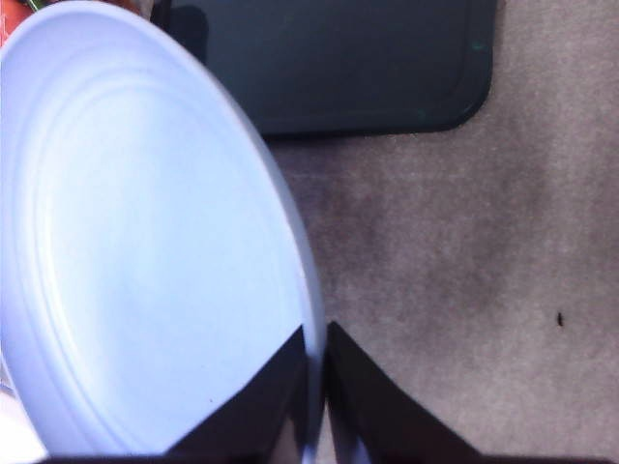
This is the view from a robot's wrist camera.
Q1. Work out how far the grey table at [465, 290] is from the camera's viewpoint. In mm, please. No need to be exact. Tell me briefly.
A1. The grey table at [465, 290] sits about 208 millimeters away.

Q2. Need depth of the spot at [248, 185] from the camera. In mm, please. No need to be exact. Tell me briefly.
A2. The depth is 131 millimeters.

Q3. Looking at this photo, what's the depth of the spot at [264, 83], in mm? No need to be exact. Tell me briefly.
A3. Around 292 millimeters.

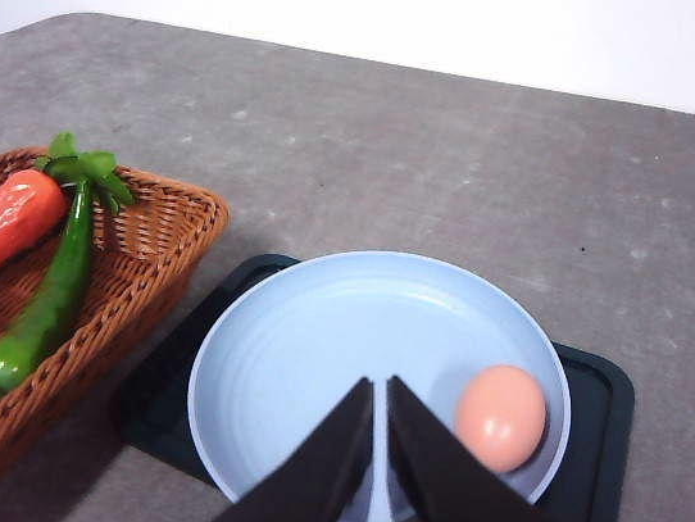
Q4. Work out how far the tray at [591, 463] is from the camera's viewpoint. In mm, please. No need to be exact. Tell me briefly.
A4. The tray at [591, 463] sits about 298 millimeters away.

Q5. Need depth of the egg at [502, 417] from the camera. In mm, please. No need to be exact. Tell me briefly.
A5. The depth is 276 millimeters.

Q6. Looking at this photo, what's the depth of the spot at [194, 345], in mm? No need to be exact. Tell me briefly.
A6. Around 370 millimeters.

